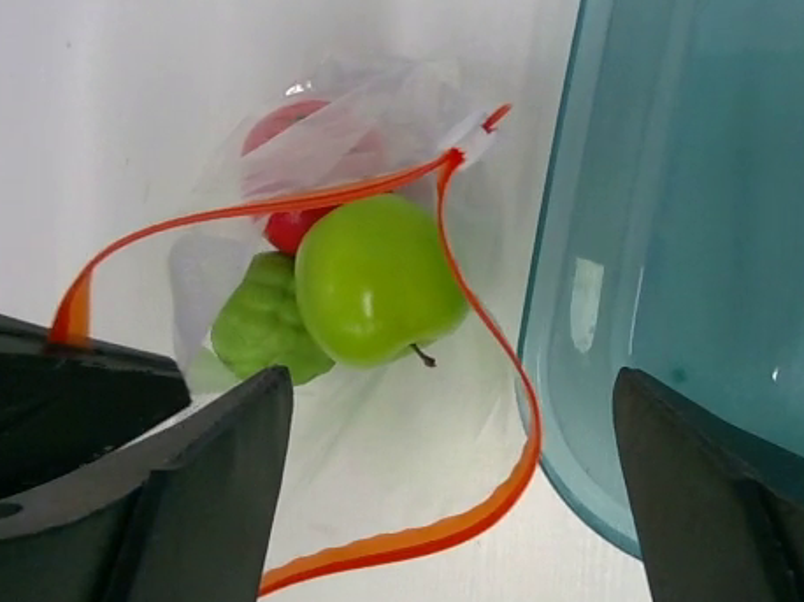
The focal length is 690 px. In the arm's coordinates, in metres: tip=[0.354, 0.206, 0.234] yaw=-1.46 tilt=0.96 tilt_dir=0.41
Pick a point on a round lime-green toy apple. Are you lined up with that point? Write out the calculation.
Round lime-green toy apple: at (378, 295)
Spot straight below the gripper: (628, 342)
Gap right in the picture ≈ -0.085 m
Gap up in the picture ≈ 0.024 m
Picture right, in the arm's axes = (cos(yaw), sin(yaw)) = (cos(-1.46), sin(-1.46)) = (0.111, -0.994)
Picture up, in the arm's axes = (-sin(yaw), cos(yaw)) = (0.994, 0.111)
Move = gap right × picture right + gap up × picture up = -0.085 × (0.111, -0.994) + 0.024 × (0.994, 0.111) = (0.014, 0.087) m
Goal = tip + move = (0.354, 0.206) + (0.014, 0.087) = (0.368, 0.293) m
Length of the move = √(0.014² + 0.087²) = 0.088 m
Lined up (within 0.02 m)? 0.088 ≥ 0.02, so no
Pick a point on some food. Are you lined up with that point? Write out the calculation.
Food: at (258, 332)
Spot straight below the gripper: (628, 342)
Gap right in the picture ≈ -0.165 m
Gap up in the picture ≈ 0.007 m
Picture right, in the arm's axes = (cos(yaw), sin(yaw)) = (cos(-1.46), sin(-1.46)) = (0.111, -0.994)
Picture up, in the arm's axes = (-sin(yaw), cos(yaw)) = (0.994, 0.111)
Move = gap right × picture right + gap up × picture up = -0.165 × (0.111, -0.994) + 0.007 × (0.994, 0.111) = (-0.011, 0.165) m
Goal = tip + move = (0.354, 0.206) + (-0.011, 0.165) = (0.343, 0.371) m
Length of the move = √((-0.011)² + 0.165²) = 0.165 m
Lined up (within 0.02 m)? 0.165 ≥ 0.02, so no
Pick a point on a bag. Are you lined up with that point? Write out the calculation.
Bag: at (409, 453)
Spot straight below the gripper: (628, 342)
Gap right in the picture ≈ -0.126 m
Gap up in the picture ≈ -0.065 m
Picture right, in the arm's axes = (cos(yaw), sin(yaw)) = (cos(-1.46), sin(-1.46)) = (0.111, -0.994)
Picture up, in the arm's axes = (-sin(yaw), cos(yaw)) = (0.994, 0.111)
Move = gap right × picture right + gap up × picture up = -0.126 × (0.111, -0.994) + (-0.065) × (0.994, 0.111) = (-0.079, 0.118) m
Goal = tip + move = (0.354, 0.206) + (-0.079, 0.118) = (0.275, 0.324) m
Length of the move = √((-0.079)² + 0.118²) = 0.142 m
Lined up (within 0.02 m)? 0.142 ≥ 0.02, so no
